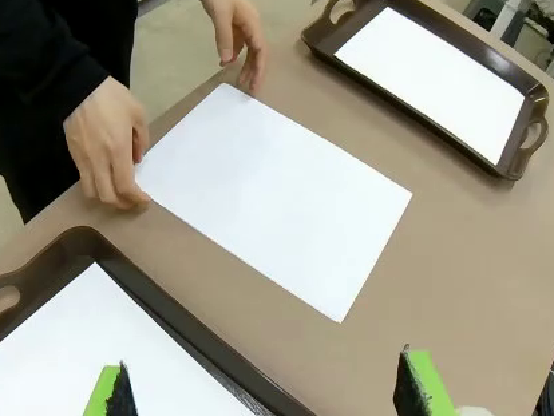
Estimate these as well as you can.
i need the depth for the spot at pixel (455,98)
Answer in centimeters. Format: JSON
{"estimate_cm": 73.1}
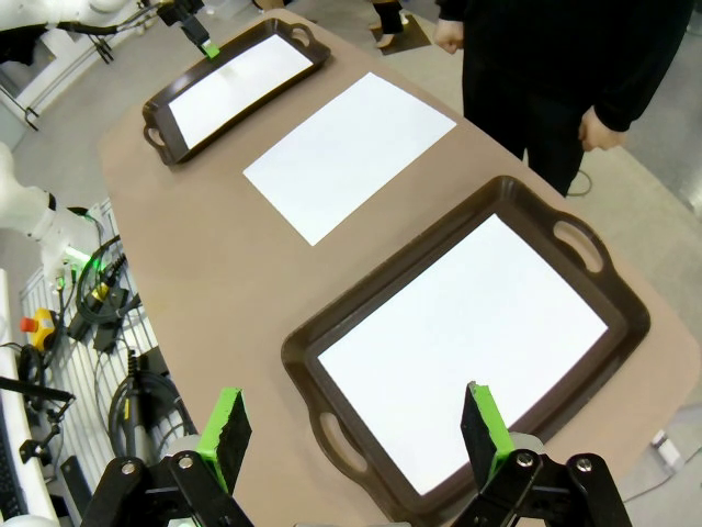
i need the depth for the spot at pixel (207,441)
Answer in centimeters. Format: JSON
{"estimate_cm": 10.4}
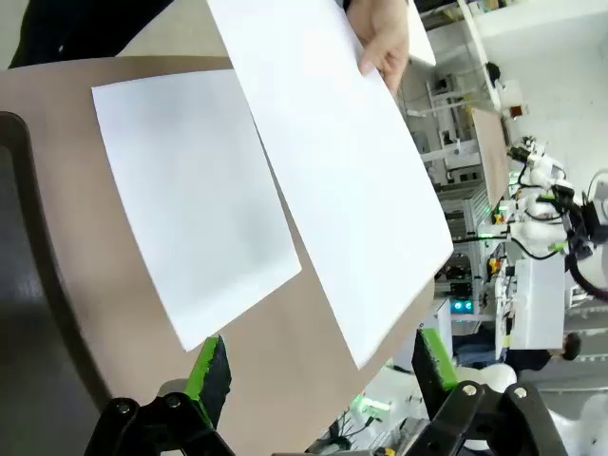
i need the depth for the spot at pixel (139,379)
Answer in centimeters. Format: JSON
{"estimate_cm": 30.4}
